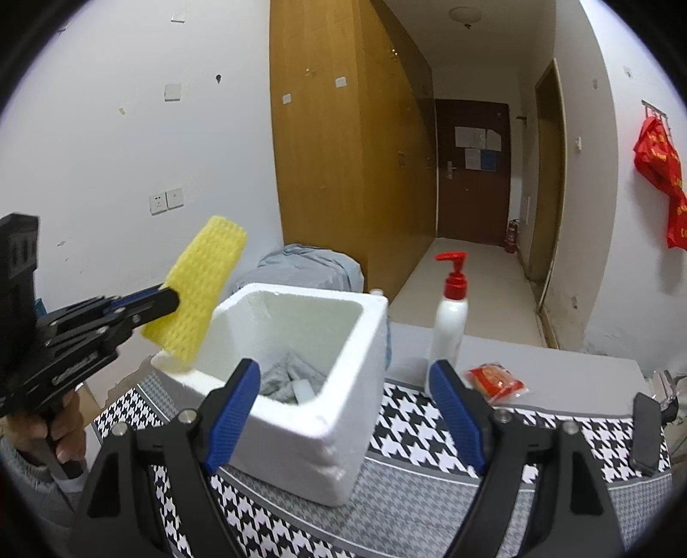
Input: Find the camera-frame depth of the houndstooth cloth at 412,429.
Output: 11.3 inches
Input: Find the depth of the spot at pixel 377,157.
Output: 54.1 inches
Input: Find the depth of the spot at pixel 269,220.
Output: 59.6 inches
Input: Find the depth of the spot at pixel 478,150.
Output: 109.5 inches
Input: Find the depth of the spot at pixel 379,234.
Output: 62.3 inches
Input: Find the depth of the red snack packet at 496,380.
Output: 12.2 inches
